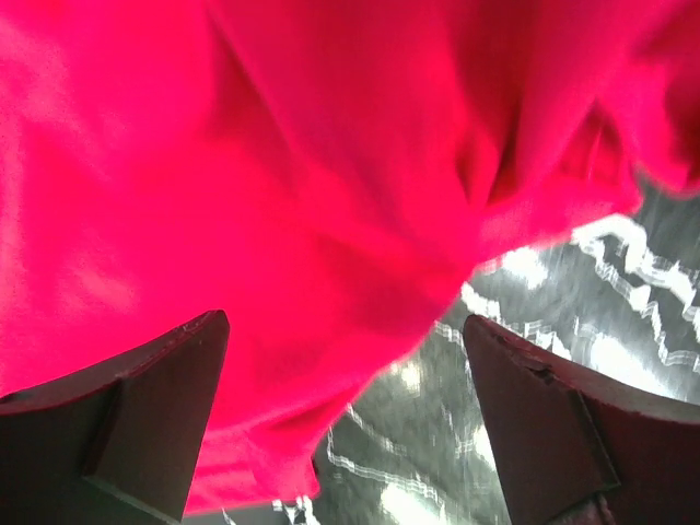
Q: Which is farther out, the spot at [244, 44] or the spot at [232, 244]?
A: the spot at [232, 244]
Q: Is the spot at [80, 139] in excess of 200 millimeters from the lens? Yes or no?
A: no
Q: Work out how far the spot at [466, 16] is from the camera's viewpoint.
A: roughly 135 millimeters
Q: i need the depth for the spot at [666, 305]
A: roughly 173 millimeters
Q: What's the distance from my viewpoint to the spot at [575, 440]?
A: roughly 75 millimeters
